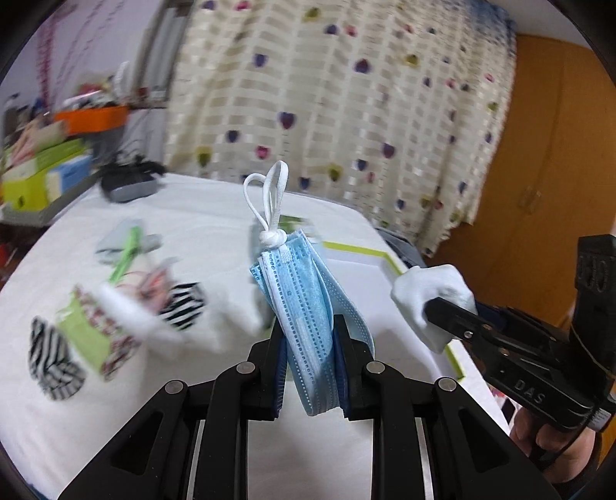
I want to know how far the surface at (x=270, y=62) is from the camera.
~22 inches.
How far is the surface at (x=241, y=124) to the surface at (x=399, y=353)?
~29 inches.
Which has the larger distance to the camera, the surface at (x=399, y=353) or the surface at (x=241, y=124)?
The surface at (x=241, y=124).
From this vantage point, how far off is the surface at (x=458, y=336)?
~5 inches.
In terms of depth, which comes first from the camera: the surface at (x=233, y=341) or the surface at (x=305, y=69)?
The surface at (x=233, y=341).
